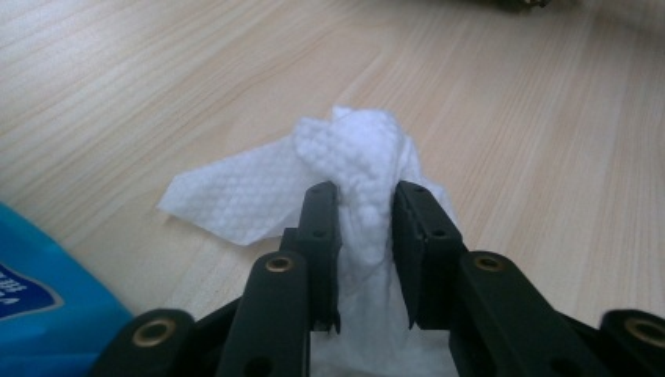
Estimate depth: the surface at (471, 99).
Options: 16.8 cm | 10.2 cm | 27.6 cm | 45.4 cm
16.8 cm
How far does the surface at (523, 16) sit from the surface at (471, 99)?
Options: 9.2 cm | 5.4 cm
9.2 cm
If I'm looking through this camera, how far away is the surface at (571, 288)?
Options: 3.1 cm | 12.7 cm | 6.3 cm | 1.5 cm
12.7 cm
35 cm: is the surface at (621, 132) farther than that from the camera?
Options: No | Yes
No
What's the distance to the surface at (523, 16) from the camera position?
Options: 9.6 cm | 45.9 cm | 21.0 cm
21.0 cm
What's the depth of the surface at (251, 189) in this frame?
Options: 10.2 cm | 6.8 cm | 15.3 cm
10.2 cm
